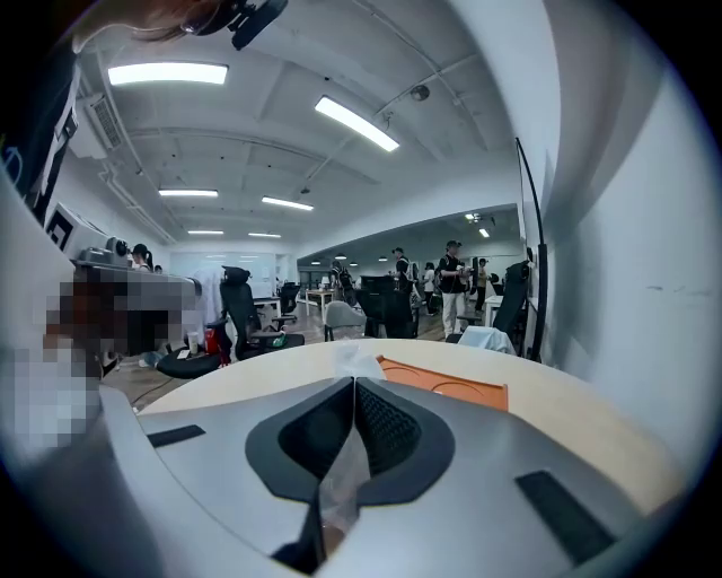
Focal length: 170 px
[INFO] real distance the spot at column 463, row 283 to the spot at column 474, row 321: 49 in
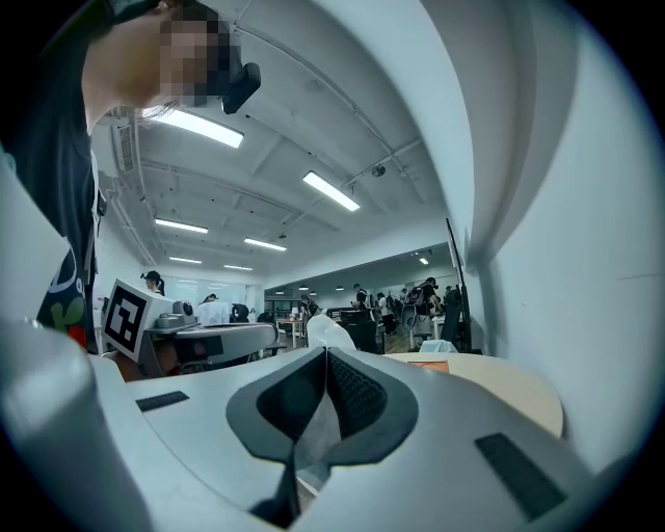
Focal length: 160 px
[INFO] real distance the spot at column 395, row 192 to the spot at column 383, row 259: 61 in
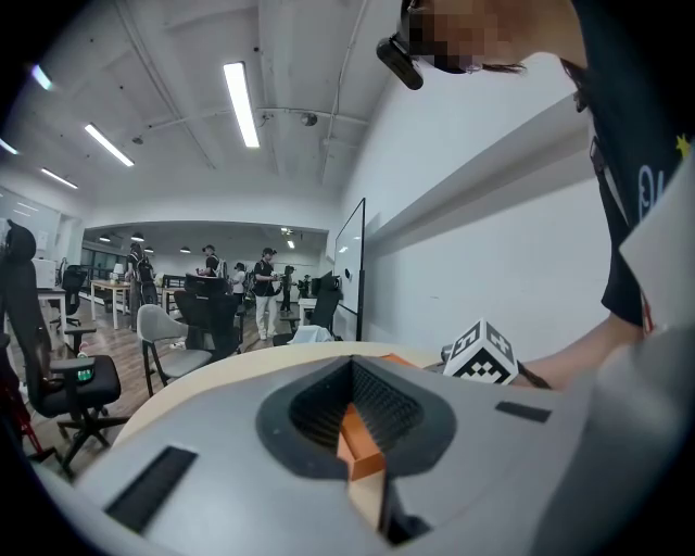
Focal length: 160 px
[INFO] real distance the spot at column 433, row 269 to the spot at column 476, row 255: 11 in
